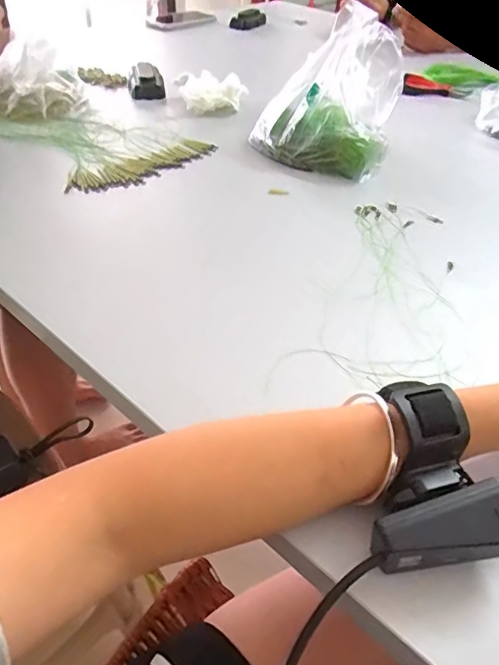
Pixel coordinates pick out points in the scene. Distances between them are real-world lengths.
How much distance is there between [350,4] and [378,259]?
328 mm

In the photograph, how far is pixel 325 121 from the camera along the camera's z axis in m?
0.58

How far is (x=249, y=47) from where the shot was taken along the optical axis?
1.15 meters

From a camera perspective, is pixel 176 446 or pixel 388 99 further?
pixel 388 99

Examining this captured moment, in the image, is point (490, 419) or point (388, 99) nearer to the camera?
point (490, 419)

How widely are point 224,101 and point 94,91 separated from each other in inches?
7.81

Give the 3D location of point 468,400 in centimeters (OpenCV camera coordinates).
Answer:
(11.5, 3.5, 26.2)

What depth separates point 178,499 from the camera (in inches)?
9.18

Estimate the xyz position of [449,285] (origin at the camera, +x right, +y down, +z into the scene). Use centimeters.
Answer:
(17.5, -4.1, 43.8)

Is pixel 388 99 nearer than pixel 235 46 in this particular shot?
Yes

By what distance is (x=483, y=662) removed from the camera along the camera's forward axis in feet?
0.80

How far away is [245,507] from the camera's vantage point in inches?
9.44

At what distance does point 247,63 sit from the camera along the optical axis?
1167 mm

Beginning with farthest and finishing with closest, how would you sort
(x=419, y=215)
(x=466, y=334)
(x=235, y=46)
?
1. (x=235, y=46)
2. (x=419, y=215)
3. (x=466, y=334)

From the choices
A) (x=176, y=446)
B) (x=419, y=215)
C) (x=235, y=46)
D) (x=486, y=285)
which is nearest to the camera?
(x=176, y=446)

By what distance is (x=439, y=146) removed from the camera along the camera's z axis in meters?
0.68

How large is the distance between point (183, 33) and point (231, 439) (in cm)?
111.8

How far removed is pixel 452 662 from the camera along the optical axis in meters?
0.24

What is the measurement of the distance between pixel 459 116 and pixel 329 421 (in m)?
0.68

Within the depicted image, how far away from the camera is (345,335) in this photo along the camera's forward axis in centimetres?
38.6

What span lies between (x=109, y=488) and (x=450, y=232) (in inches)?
16.60

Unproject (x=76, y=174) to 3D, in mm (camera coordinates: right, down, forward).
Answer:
(-194, -178, 560)

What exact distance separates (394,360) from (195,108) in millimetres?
513
